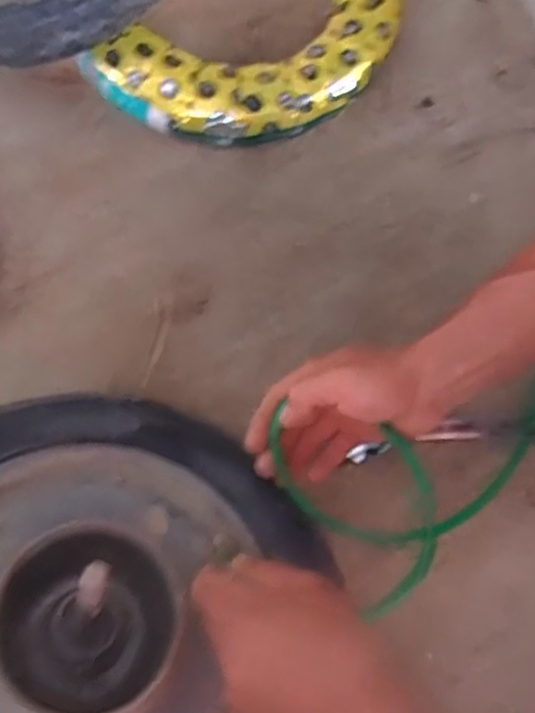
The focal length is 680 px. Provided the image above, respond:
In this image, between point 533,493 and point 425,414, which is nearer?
point 425,414

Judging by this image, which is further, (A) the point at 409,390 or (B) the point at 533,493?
(B) the point at 533,493

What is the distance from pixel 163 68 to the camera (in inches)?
25.76

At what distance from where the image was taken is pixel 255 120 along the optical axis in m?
0.660

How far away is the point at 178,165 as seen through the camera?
0.703 metres

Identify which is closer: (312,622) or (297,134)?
(312,622)

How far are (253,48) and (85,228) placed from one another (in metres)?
0.290

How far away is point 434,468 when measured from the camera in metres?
0.650

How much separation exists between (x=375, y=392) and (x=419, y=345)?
0.150ft

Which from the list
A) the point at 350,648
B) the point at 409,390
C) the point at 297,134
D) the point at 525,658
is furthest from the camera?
the point at 297,134

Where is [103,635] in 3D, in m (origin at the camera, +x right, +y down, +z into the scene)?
(-0.108, 0.180, 0.464)

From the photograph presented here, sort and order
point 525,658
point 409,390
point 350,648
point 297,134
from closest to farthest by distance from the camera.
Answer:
point 350,648 < point 409,390 < point 525,658 < point 297,134

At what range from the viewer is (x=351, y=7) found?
27.25 inches

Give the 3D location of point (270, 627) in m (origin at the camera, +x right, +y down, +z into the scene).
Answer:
(0.001, 0.160, 0.431)

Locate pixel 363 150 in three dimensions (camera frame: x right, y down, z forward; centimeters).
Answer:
(10.6, -22.7, 72.7)

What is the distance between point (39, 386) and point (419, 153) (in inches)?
18.48

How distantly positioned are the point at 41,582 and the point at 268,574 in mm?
150

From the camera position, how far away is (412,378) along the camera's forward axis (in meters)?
0.484

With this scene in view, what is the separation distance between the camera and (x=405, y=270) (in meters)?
0.700

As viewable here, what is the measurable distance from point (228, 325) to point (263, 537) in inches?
8.38

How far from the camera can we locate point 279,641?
16.79 inches

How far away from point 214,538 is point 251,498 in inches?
1.78

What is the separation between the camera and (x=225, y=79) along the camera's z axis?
663mm
